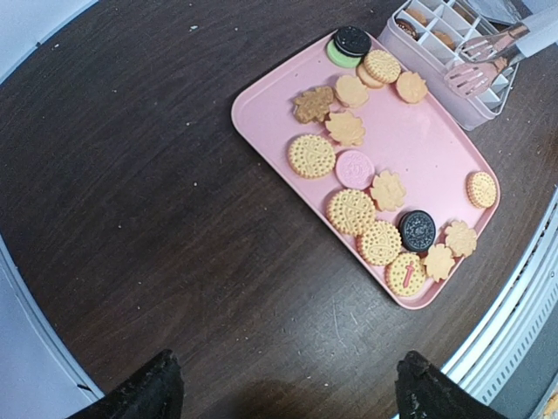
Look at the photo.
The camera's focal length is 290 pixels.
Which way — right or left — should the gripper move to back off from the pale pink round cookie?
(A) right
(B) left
(B) left
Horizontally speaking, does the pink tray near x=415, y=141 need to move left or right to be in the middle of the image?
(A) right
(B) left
(B) left
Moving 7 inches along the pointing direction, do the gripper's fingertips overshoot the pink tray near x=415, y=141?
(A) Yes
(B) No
(B) No
